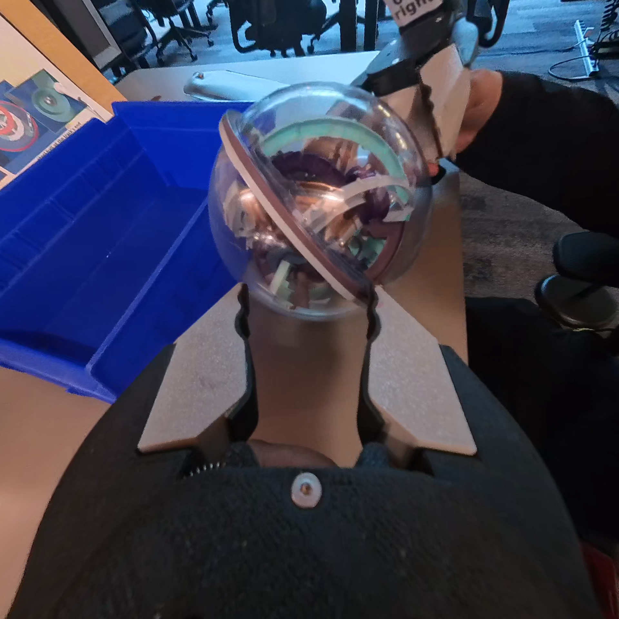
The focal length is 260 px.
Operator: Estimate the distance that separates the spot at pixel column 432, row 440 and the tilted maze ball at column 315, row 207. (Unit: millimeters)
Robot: ~103 millimeters.
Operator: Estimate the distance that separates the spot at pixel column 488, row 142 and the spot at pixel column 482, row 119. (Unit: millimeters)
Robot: ~24 millimeters.
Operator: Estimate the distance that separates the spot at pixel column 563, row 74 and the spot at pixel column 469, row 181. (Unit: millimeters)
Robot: ~1361 millimeters.
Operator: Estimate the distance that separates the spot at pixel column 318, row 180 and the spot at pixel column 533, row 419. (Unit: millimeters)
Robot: ~377 millimeters.
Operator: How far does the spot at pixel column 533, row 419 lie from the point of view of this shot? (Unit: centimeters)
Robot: ~31.3 centimeters.
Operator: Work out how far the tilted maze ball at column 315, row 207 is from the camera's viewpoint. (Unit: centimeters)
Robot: ~12.2 centimeters.
